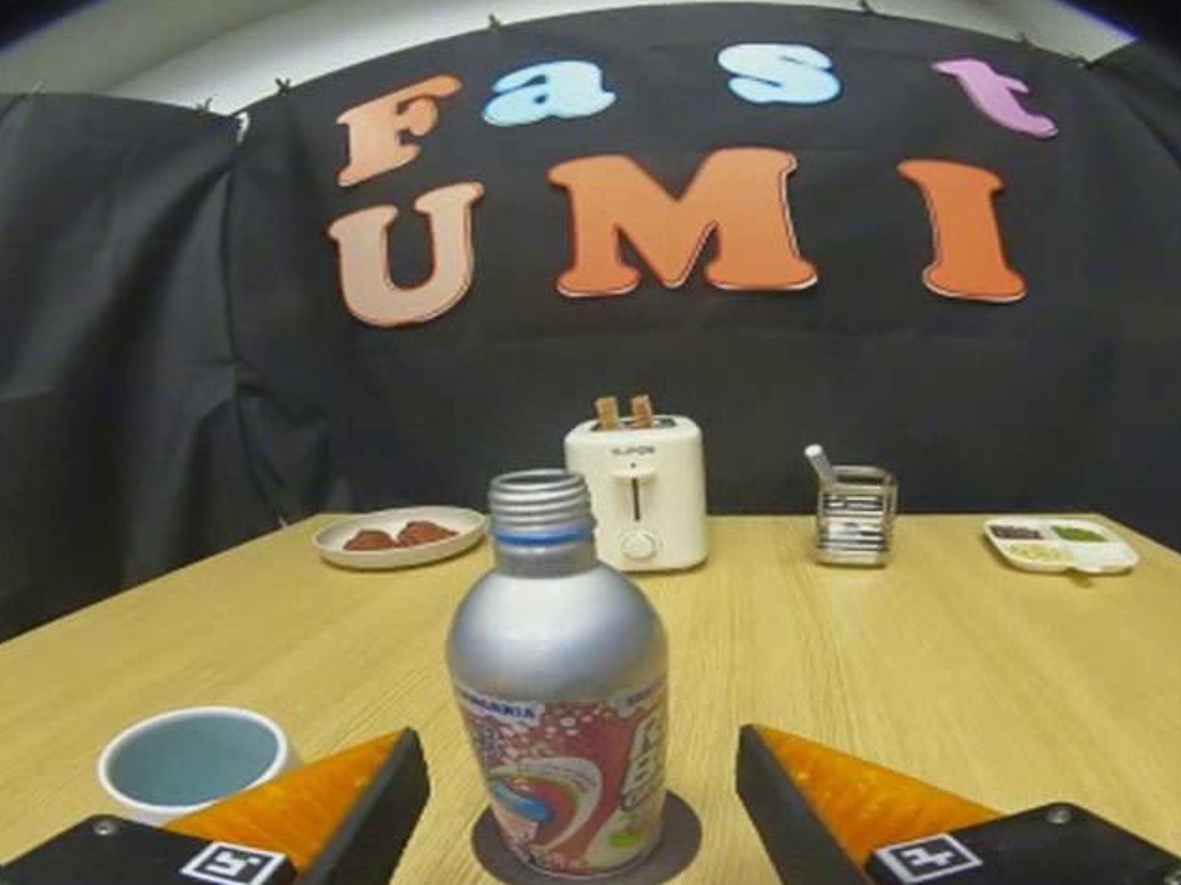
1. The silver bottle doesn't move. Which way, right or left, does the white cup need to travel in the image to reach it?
Right
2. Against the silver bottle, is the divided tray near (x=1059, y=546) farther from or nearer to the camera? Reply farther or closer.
Farther
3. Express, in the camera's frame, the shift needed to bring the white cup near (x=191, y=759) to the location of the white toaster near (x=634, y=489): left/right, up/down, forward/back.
Right: 22.0 cm, then up: 13.9 cm, then forward: 43.9 cm
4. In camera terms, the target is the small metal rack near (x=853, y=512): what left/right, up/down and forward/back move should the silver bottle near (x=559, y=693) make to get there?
Right: 30.3 cm, then up: 6.1 cm, then forward: 41.3 cm
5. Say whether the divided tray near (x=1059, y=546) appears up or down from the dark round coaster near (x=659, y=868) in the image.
Up
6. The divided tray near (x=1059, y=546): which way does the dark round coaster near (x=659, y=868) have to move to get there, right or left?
Right
